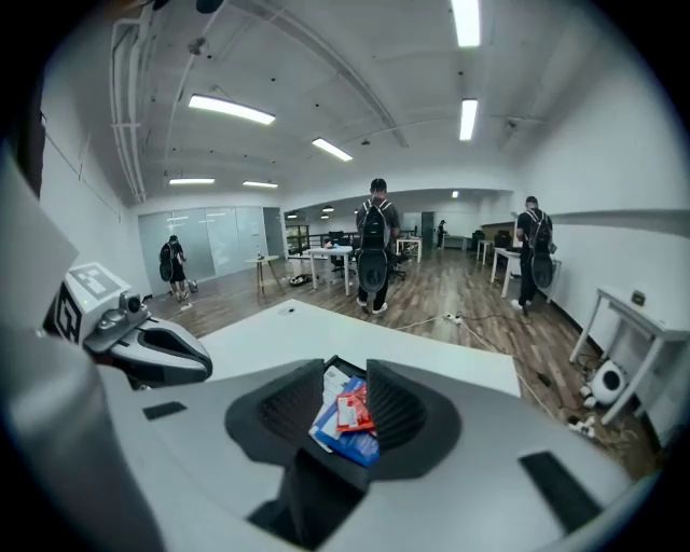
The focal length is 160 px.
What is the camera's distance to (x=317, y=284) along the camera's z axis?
333.6 cm

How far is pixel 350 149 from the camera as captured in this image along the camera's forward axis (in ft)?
11.936

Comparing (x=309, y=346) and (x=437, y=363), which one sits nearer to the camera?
(x=437, y=363)

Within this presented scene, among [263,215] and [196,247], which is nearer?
[196,247]

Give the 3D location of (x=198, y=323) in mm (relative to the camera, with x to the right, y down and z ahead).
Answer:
(-2221, 665, 1919)

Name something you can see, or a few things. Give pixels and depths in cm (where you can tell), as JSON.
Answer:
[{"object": "blue packet", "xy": [350, 443]}, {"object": "red packet", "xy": [355, 411], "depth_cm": 15.7}]

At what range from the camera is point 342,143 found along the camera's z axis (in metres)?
3.259

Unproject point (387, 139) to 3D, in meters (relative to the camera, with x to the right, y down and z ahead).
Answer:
(1.011, -3.442, 3.209)

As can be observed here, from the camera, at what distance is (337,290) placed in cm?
295.3

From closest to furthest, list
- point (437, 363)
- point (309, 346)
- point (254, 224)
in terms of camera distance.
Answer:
point (437, 363) → point (309, 346) → point (254, 224)

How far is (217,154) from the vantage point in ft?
10.069

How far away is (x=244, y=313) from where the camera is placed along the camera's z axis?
2.257 m

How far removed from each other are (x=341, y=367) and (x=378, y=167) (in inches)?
191.12

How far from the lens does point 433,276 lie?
3.376 meters

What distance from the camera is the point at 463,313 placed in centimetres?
184.3

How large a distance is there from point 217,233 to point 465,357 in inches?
247.00

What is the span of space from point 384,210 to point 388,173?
3067 millimetres

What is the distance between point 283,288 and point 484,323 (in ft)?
11.098
